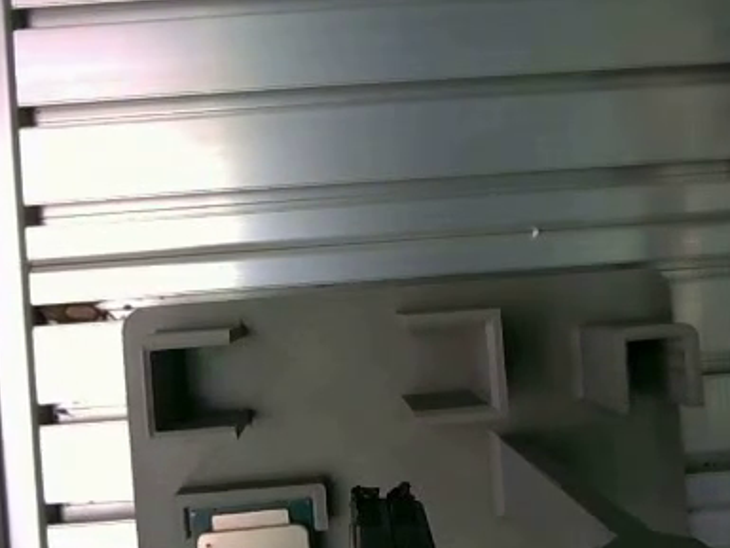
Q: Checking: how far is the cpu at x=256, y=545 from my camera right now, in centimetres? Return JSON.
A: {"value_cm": 27.7}
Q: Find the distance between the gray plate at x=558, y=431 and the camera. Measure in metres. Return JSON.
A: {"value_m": 0.300}
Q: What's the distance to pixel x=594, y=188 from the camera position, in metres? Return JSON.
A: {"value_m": 0.307}
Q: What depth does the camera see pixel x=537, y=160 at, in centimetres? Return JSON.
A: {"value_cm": 30.5}
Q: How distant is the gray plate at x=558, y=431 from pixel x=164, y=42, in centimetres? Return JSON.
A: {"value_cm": 22.1}
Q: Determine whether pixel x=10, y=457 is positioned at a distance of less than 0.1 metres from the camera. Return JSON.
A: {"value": false}
